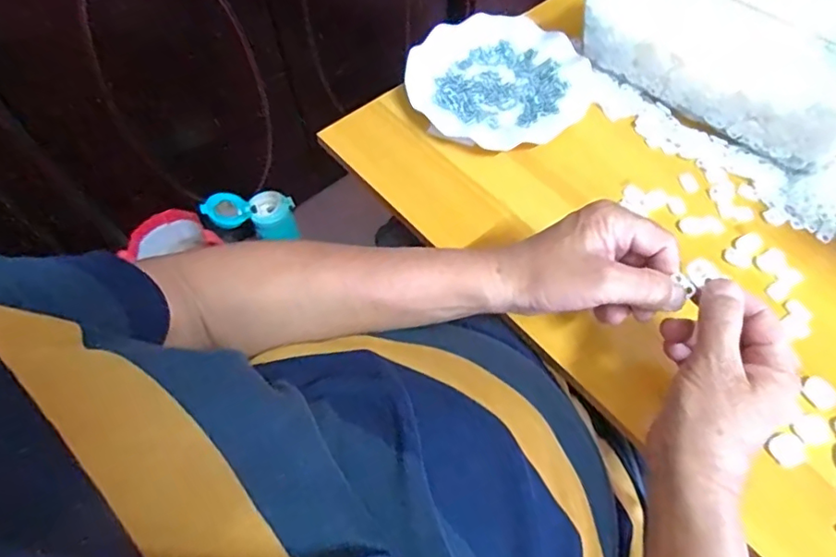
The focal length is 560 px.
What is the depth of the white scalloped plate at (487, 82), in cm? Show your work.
Edges: (403, 82), (593, 82)
Actual span ≈ 19.6 cm
Span in pixels = 593 - 403 = 190 px
Distance = focal length * actual span / span in pixels = 560 * 19.6 / 190 = 57.8 cm
